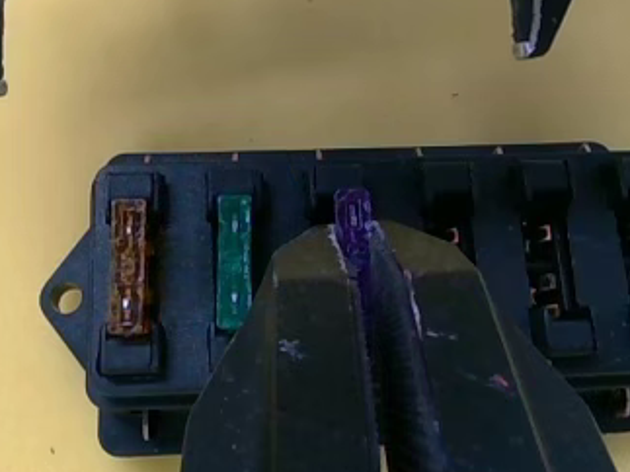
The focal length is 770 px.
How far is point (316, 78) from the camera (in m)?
0.143
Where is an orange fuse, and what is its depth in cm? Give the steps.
Location: (131, 272)
Endpoints: (129, 199), (129, 338)
Span in pixels = 338 - 199 = 139 px
Physical span ≈ 2.1 cm
Depth = focal length · physical span / span in pixels = 770 · 2.1 / 139 = 11.6 cm
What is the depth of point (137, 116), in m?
0.138
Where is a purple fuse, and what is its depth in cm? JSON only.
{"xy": [348, 217], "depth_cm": 10.1}
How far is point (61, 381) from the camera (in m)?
0.124
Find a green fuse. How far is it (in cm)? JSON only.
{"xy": [233, 262], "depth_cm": 11.4}
